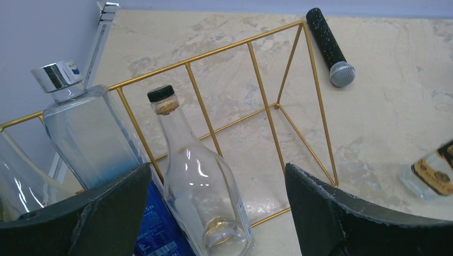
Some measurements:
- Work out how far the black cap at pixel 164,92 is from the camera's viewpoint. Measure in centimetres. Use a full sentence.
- From the viewpoint of this photo, the black cap at pixel 164,92 is 23.9 cm away.
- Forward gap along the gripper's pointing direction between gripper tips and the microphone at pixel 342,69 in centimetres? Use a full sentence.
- In the pointing direction, the distance still to close between the jaws and the microphone at pixel 342,69 is 33.5 cm.
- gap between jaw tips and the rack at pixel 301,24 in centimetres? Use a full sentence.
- The gap from the gripper tips to the rack at pixel 301,24 is around 25.0 cm.
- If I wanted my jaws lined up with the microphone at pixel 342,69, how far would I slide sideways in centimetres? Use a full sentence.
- The left-right offset of the microphone at pixel 342,69 with respect to the end effector is 24.5 cm right.
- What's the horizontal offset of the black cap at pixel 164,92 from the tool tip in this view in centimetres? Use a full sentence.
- For the fingers to line up with the black cap at pixel 164,92, the hand should shift 6.0 cm left.
